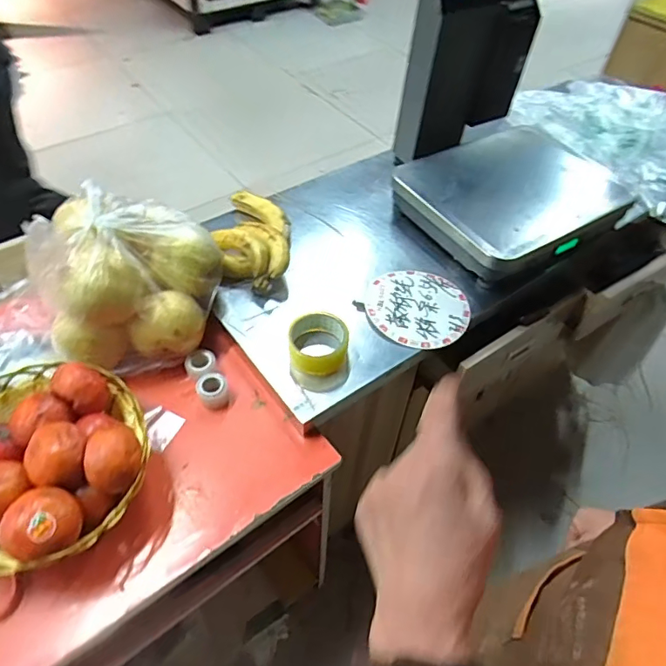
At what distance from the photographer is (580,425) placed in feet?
5.674

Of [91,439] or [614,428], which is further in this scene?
[614,428]

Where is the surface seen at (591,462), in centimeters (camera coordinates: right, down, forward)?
(84.9, 42.5, 166.7)

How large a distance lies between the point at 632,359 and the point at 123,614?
1.354 meters

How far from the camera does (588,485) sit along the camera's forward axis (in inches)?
64.26

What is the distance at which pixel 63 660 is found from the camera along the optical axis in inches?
20.82

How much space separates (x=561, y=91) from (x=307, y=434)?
4.064ft

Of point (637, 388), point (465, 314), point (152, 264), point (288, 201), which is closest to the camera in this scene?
point (152, 264)

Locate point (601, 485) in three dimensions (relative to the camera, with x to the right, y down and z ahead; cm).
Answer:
(86.2, 49.0, 162.7)

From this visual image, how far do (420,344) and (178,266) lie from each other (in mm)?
382

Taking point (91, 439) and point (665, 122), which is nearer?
point (91, 439)

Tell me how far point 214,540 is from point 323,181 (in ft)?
2.355

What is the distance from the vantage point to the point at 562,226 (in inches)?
35.06

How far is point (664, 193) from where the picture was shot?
3.627ft

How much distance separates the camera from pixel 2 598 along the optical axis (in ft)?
1.846

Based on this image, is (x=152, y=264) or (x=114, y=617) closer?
(x=114, y=617)

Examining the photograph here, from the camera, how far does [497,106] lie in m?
1.184

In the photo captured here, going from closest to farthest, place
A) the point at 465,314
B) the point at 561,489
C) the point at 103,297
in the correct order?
the point at 103,297 < the point at 465,314 < the point at 561,489

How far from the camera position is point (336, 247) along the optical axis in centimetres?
93.5

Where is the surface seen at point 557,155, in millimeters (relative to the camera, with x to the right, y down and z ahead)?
(467, -369, 1057)

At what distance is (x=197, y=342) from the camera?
748mm

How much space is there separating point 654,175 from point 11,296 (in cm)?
132.2

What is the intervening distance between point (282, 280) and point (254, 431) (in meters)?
0.265
